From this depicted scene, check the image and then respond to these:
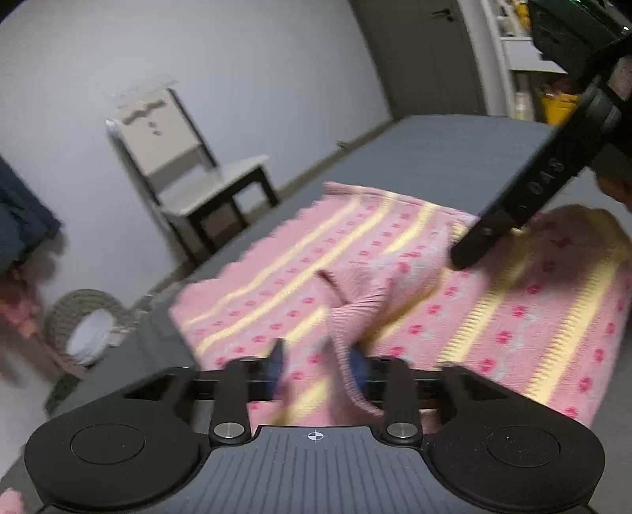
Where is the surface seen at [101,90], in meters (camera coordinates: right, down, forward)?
(-1.005, -0.874, 0.939)

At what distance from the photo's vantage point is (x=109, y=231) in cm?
117.5

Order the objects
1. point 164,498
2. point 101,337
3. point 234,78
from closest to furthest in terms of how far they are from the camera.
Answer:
1. point 164,498
2. point 101,337
3. point 234,78

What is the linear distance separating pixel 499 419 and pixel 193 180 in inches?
61.41

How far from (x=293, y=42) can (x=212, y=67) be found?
2.024 ft

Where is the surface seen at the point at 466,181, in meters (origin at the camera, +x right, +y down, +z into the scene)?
(0.197, -0.125, 0.346)

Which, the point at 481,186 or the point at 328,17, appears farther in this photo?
the point at 328,17

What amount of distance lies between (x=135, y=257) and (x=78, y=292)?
35.0 centimetres

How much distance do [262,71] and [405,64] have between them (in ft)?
3.629

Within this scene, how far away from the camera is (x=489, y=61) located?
132.4 cm

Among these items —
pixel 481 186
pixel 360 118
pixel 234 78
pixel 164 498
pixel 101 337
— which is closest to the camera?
pixel 164 498

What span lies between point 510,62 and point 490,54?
16.12 inches

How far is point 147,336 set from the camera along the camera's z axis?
1.058ft

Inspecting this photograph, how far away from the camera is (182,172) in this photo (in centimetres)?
132.5

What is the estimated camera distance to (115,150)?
1.091 m

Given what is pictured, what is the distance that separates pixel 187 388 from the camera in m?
0.080

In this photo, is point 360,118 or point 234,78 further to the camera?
point 360,118

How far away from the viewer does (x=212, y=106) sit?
1.356 m

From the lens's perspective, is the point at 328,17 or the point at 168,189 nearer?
the point at 168,189

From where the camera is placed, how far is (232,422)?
6.6 cm

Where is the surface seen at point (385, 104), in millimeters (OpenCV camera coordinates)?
(584, -1446, 2184)

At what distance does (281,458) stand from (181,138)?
150.2cm

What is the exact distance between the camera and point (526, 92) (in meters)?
1.119
